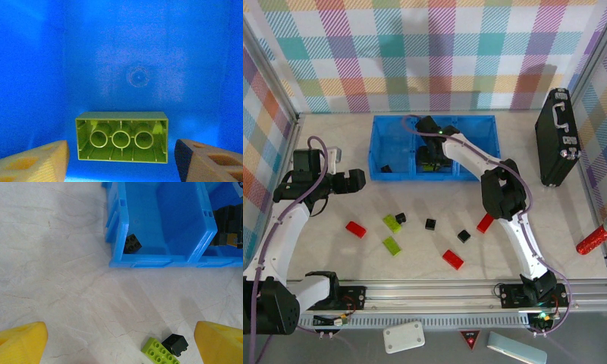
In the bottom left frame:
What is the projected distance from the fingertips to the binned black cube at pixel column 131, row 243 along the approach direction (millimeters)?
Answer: 220 millimetres
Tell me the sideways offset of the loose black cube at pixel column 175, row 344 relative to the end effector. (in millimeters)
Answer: right: 96 millimetres
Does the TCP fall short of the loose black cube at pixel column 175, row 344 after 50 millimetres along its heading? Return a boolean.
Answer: true
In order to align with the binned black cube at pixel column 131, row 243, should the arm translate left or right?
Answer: right
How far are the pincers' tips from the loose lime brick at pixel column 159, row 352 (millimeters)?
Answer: 202 millimetres
